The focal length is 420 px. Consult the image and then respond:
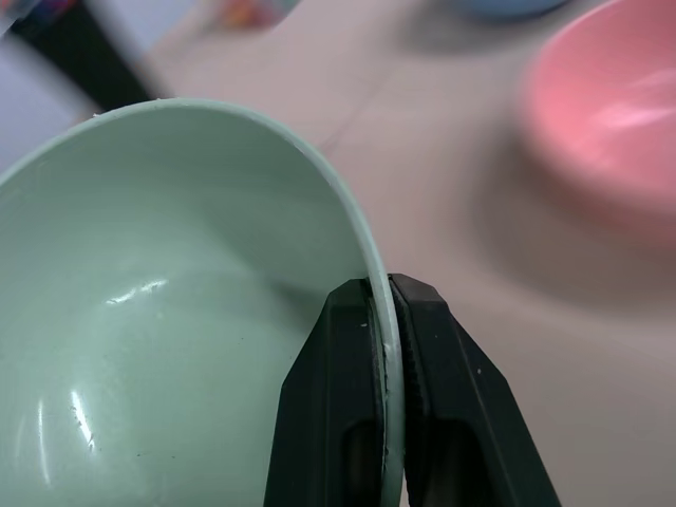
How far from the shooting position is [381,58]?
0.347 metres

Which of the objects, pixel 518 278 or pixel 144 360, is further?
pixel 518 278

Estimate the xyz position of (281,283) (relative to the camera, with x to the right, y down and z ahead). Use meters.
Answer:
(-0.017, 0.008, 0.124)

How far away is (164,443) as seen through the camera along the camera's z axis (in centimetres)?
12.4

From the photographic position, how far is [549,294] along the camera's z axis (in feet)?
0.615

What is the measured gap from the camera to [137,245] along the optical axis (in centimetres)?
13.6

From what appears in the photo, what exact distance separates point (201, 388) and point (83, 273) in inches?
2.21

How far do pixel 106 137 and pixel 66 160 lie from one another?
0.60 inches

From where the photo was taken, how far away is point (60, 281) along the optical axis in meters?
0.134

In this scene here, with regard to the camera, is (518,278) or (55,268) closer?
(55,268)

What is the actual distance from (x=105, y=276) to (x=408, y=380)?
0.115 metres

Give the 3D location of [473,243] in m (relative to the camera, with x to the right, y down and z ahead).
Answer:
(0.070, -0.006, 0.215)

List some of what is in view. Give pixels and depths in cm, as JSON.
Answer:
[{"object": "green bowl", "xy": [160, 349], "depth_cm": 13.1}]

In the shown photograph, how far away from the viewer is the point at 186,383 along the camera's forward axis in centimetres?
12.6

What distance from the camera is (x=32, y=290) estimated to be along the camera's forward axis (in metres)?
0.131

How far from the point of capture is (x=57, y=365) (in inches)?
5.25

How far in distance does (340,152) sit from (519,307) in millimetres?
168
